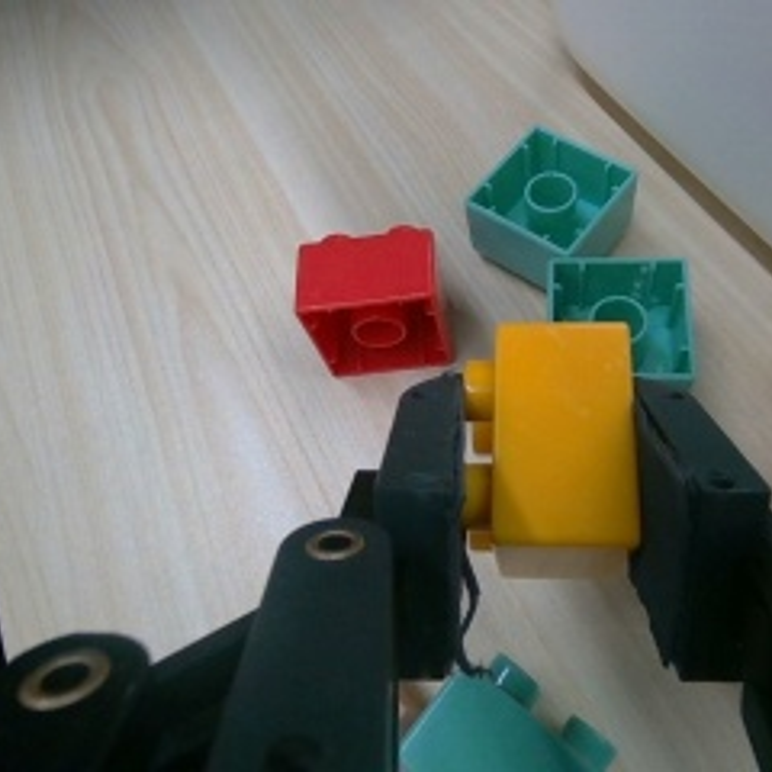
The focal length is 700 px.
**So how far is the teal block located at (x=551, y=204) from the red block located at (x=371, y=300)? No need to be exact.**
6 centimetres

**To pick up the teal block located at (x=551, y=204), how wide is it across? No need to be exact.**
4 centimetres

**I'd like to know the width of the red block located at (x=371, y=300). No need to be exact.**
3 centimetres

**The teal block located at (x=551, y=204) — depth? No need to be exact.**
18 centimetres

